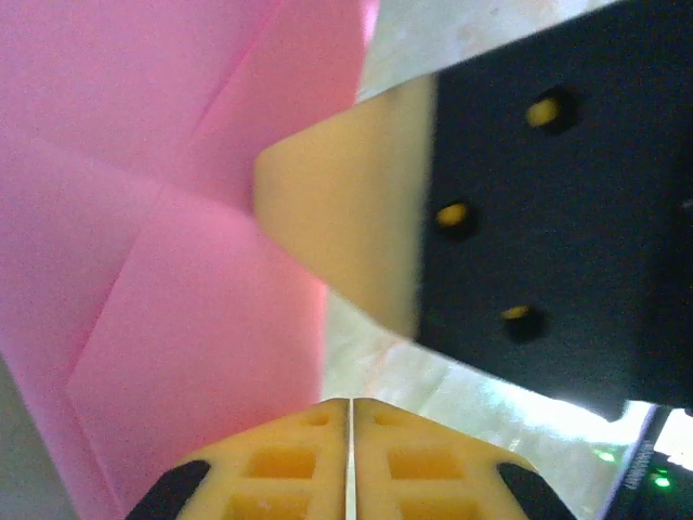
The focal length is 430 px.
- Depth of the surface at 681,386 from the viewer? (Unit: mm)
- 63 millimetres.
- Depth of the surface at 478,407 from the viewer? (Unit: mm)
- 155 millimetres.
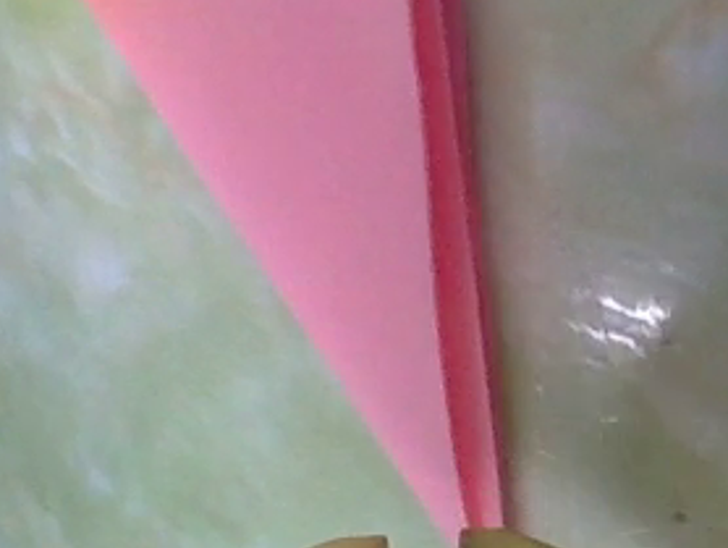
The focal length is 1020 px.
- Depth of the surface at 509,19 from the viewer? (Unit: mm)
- 94 millimetres.
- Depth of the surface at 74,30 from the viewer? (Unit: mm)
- 151 millimetres.
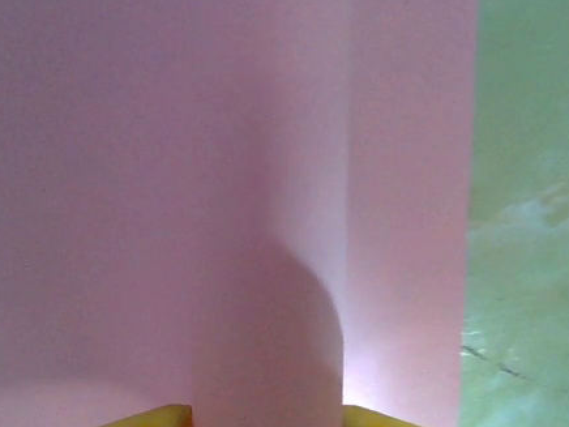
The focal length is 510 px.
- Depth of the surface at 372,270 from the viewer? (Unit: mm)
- 118 millimetres.
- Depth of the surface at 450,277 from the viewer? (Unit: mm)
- 121 millimetres.
